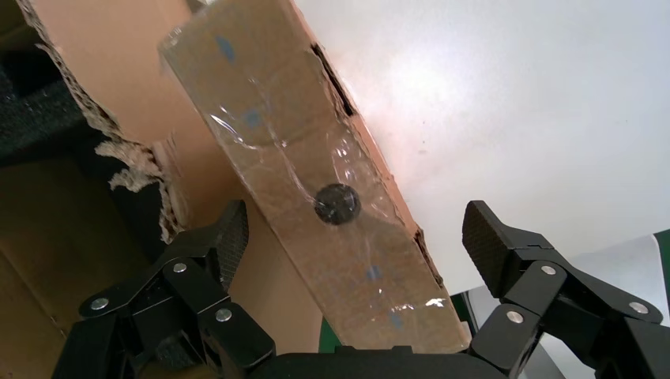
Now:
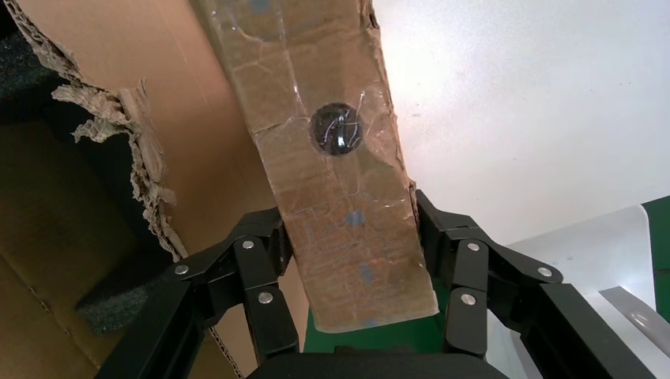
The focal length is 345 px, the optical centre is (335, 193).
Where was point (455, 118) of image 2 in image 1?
[459, 154]
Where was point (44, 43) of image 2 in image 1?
[93, 108]
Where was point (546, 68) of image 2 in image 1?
[545, 107]
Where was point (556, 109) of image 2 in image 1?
[556, 145]
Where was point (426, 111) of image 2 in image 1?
[431, 148]
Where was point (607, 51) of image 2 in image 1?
[602, 92]
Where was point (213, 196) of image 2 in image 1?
hidden
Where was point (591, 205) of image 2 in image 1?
[595, 237]
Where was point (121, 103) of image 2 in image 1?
[153, 155]
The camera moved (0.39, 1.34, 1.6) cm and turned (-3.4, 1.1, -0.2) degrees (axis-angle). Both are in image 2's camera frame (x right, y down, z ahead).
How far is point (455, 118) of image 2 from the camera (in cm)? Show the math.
Match in image 1: (459, 154)
Lens distortion: small
Without the rotation = (459, 154) rotated by (3.4, -1.1, 0.2) degrees = (453, 134)
Shift in y = 134 - 118 = 16 px
Pixels from centre = 134 - 193 = -59 px
Depth = (focal length * move down - pixels from centre * move ahead) / shift = (345 * 1.34 - (-59) * 1.6) / 16 = (462.3 - (-94.4)) / 16 = 556.7 / 16 = 34.8 cm
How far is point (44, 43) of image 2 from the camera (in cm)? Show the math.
Match in image 1: (93, 108)
Lens distortion: small
Without the rotation = (93, 108) rotated by (3.4, -1.1, 0.2) degrees = (79, 84)
Shift in y = 84 - 43 = 41 px
Pixels from centre = 84 - 193 = -109 px
Depth = (focal length * move down - pixels from centre * move ahead) / shift = (345 * 1.34 - (-109) * 1.6) / 41 = (462.3 - (-174.4)) / 41 = 636.7 / 41 = 15.5 cm
